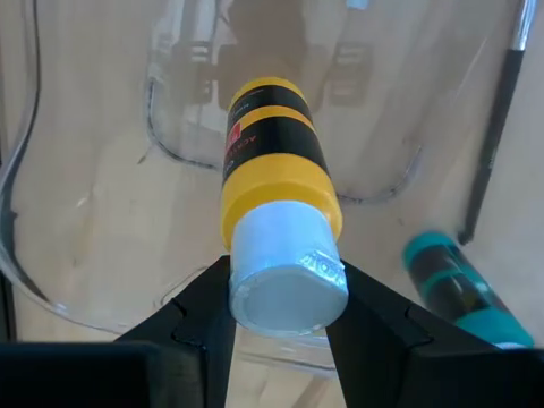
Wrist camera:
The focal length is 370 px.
The yellow paint bottle width?
1: 5.6 cm
2: 1.6 cm
3: 0.8 cm
4: 3.0 cm
4
The yellow paint bottle is how far from the camera?
1: 16.5 cm
2: 8.4 cm
2
